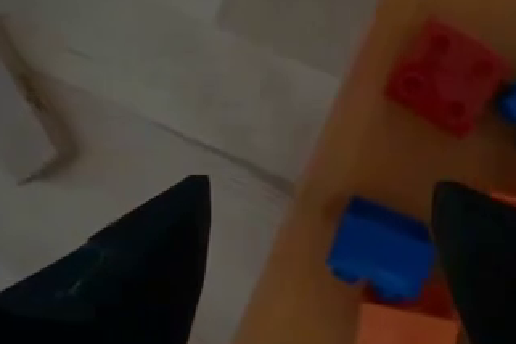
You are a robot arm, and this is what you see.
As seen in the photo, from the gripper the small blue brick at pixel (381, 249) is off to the right.
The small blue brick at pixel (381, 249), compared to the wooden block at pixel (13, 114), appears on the right side in the image.
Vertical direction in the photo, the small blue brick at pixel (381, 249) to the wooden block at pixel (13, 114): up.
